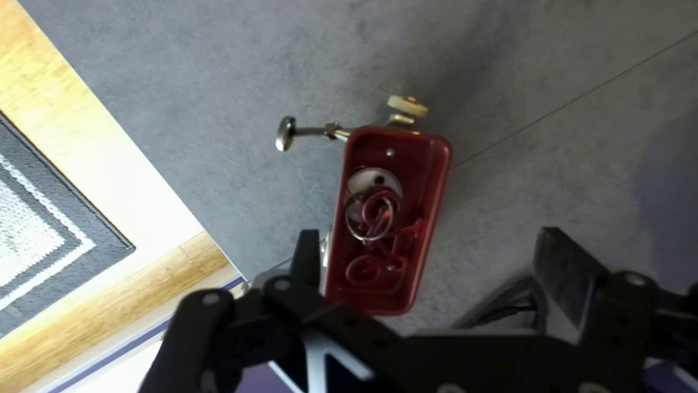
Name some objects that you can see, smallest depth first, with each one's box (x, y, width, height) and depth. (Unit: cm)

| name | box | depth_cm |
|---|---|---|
| red metal tray | [324, 127, 128, 188] | 18.4 |
| metal thumb screw | [275, 116, 52, 36] | 20.2 |
| gray rug | [0, 114, 135, 223] | 104.9 |

